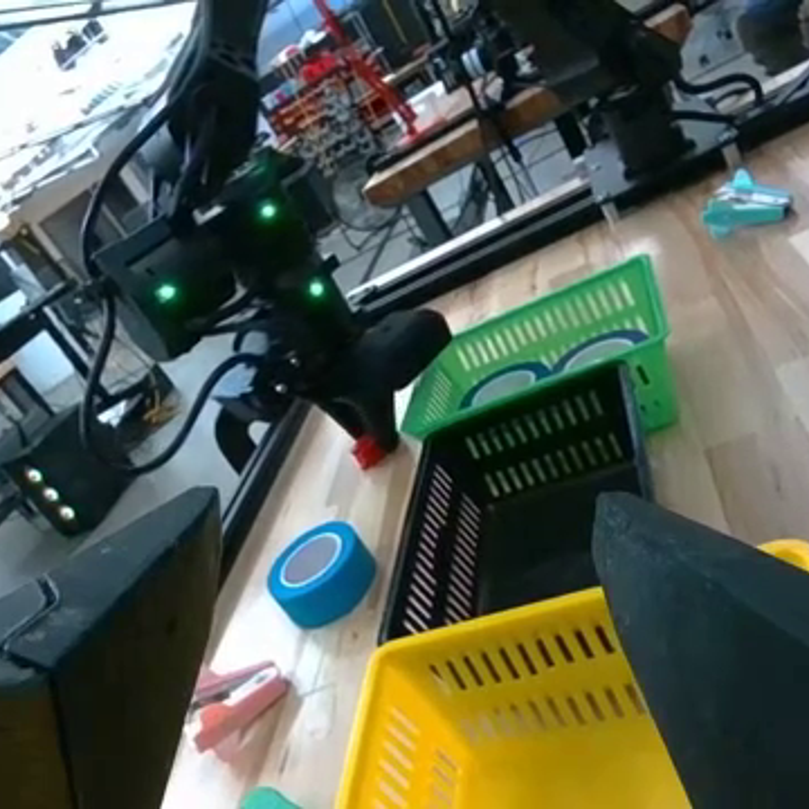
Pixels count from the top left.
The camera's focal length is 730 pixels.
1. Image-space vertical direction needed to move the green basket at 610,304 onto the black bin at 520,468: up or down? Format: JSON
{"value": "down"}
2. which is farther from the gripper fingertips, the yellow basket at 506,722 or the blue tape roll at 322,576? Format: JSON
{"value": "blue tape roll"}
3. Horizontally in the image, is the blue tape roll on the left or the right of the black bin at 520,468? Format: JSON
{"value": "left"}
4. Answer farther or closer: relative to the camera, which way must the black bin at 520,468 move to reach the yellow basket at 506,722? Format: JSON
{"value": "closer"}
